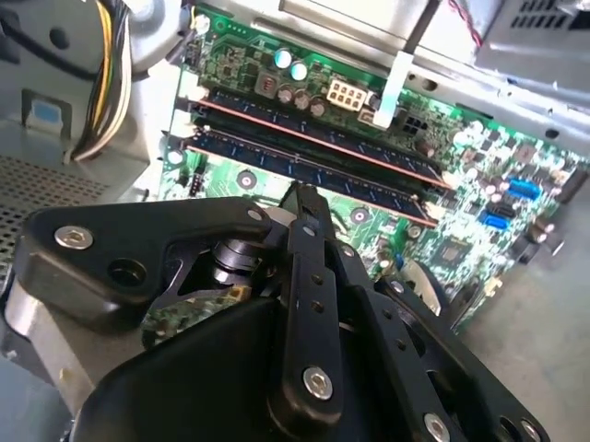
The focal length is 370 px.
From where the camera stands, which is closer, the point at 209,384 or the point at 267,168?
the point at 209,384

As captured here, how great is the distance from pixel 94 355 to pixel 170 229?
3.1 cm

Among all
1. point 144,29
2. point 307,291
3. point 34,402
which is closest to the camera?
point 307,291

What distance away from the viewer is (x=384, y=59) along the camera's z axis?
0.653 ft

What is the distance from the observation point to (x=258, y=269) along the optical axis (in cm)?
11.1

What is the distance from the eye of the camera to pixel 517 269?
25.2cm

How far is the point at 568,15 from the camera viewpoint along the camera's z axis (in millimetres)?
141

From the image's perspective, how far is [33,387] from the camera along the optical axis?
146mm

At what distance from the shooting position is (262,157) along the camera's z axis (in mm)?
189

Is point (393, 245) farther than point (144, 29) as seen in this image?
Yes

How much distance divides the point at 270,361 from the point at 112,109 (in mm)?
179

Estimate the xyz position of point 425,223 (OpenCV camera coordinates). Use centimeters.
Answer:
(6.9, 0.2, 19.1)

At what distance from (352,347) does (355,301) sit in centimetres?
1.4

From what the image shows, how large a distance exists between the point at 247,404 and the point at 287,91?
15.8 centimetres

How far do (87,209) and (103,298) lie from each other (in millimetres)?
24

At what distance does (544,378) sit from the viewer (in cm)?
21.4

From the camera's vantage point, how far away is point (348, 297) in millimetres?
100

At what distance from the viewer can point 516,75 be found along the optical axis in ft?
0.544

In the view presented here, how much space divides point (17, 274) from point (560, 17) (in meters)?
0.198

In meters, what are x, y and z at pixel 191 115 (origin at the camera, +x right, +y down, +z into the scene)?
(-0.054, -0.055, 0.192)

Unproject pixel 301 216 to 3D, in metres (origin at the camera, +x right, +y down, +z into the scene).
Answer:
(0.003, -0.001, 0.129)

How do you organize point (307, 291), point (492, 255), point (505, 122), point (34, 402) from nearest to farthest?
point (307, 291) < point (34, 402) < point (505, 122) < point (492, 255)

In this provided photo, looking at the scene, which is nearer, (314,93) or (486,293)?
(314,93)
